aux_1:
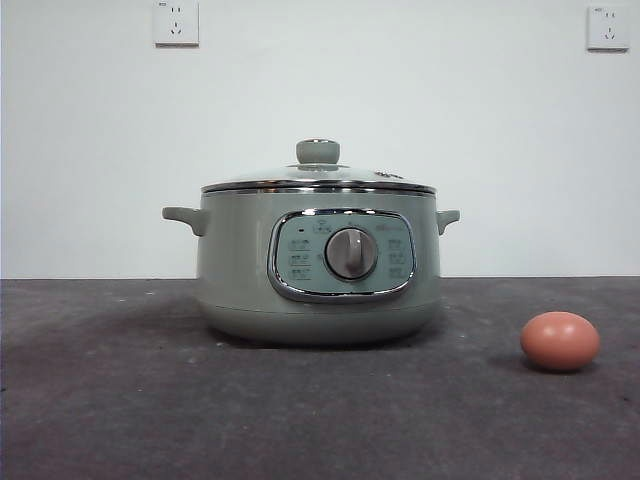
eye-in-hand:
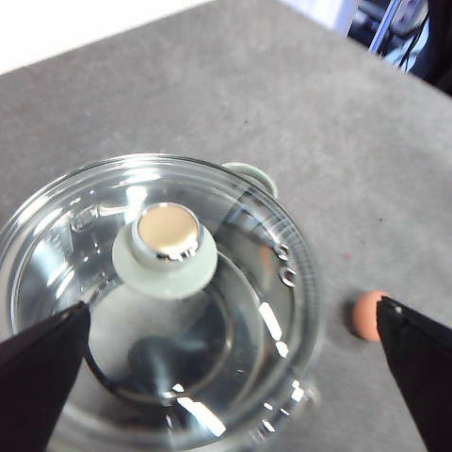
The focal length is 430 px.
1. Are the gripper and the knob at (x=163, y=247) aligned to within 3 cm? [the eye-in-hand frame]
No
